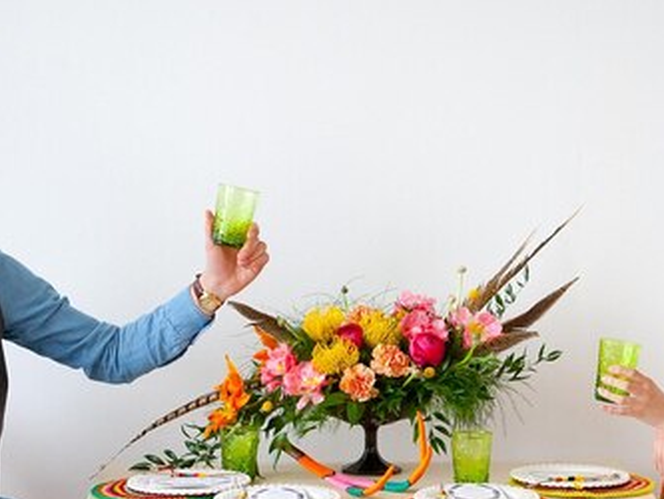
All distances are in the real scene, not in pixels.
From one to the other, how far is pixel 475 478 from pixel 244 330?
69 centimetres

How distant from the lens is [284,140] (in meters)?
3.07

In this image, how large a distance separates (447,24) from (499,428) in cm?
91

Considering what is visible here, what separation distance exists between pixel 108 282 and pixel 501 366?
0.87m

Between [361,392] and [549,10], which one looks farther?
[549,10]

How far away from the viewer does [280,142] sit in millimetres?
3073

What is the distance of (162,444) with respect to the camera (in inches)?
122

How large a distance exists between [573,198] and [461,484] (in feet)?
2.74

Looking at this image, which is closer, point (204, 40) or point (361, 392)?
point (361, 392)

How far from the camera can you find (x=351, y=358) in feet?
8.49

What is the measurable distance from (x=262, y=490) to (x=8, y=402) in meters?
0.82

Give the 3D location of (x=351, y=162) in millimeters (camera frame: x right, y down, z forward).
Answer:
(44, -191, 3094)

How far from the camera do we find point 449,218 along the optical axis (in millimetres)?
3122

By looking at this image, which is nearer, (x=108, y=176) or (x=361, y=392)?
(x=361, y=392)

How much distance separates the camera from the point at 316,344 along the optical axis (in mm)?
2660

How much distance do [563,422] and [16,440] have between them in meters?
1.23

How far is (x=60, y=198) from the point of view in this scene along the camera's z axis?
3.03 m

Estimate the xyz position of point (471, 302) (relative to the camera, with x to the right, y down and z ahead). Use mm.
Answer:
(274, 104, 2743)

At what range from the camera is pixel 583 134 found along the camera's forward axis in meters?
3.15

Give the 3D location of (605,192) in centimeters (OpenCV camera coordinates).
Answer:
(61, -13, 315)

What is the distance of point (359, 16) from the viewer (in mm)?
3090
